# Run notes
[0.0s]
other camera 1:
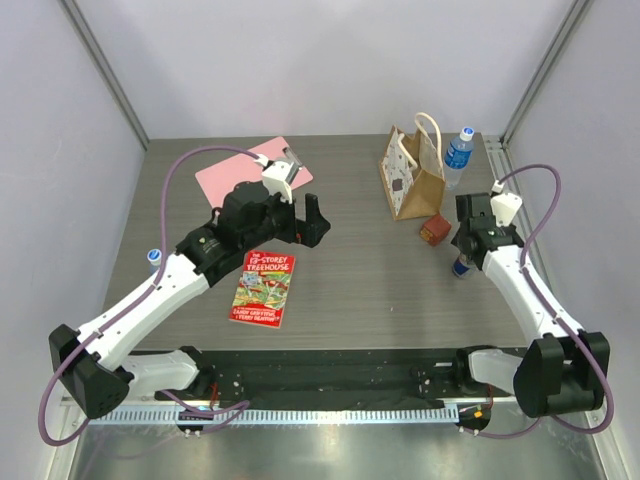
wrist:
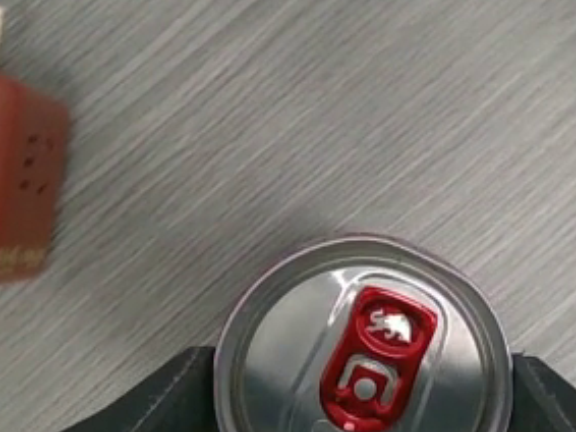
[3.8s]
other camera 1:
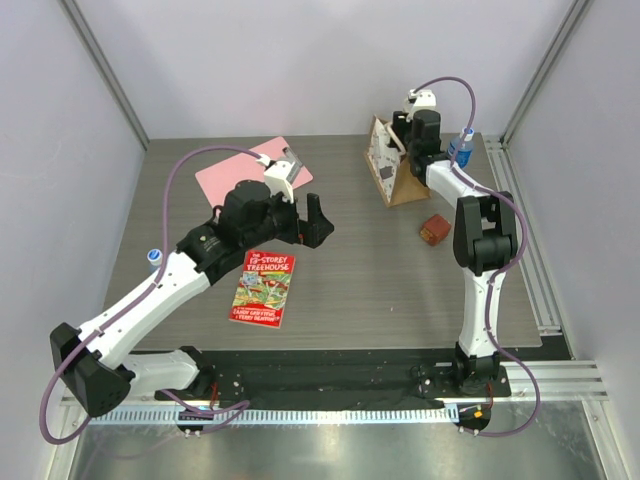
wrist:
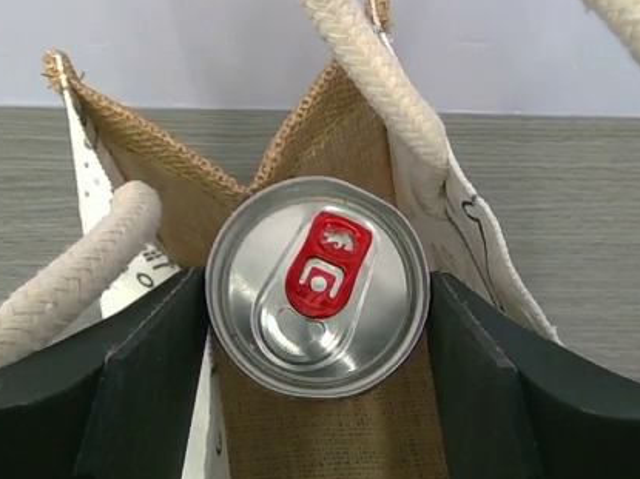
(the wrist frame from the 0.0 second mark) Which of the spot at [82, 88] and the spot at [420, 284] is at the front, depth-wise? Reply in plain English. Of the spot at [82, 88] and the spot at [420, 284], the lower depth value goes to the spot at [420, 284].
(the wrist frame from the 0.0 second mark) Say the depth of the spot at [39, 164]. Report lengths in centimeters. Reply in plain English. From where the picture was taken, the spot at [39, 164] is about 24.1 cm away.
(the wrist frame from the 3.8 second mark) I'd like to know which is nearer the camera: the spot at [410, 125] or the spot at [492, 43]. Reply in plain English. Depth-wise, of the spot at [410, 125] and the spot at [492, 43], the nearer is the spot at [410, 125].
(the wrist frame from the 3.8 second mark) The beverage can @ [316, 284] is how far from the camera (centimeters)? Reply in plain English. Judging by eye, the beverage can @ [316, 284] is 13.9 cm from the camera.
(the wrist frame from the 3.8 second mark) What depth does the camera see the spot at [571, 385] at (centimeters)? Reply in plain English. The spot at [571, 385] appears at a camera distance of 8.0 cm.
